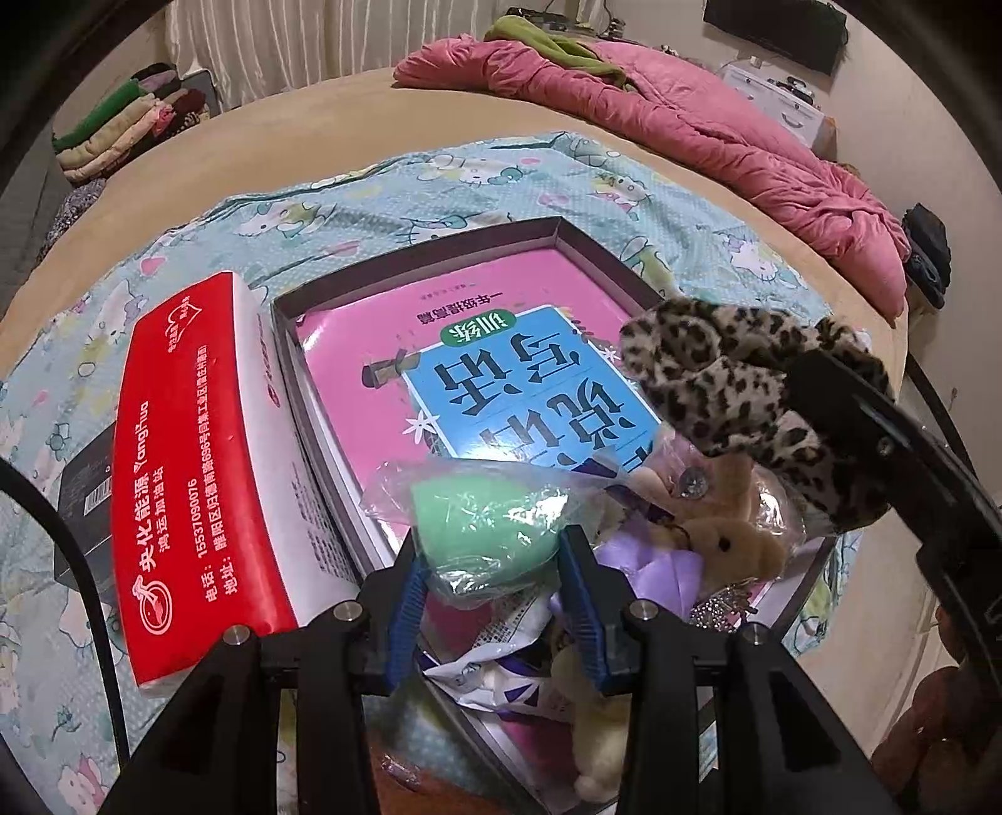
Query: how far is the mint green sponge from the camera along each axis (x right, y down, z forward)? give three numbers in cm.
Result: [-0.3, 2.5, 10.4]
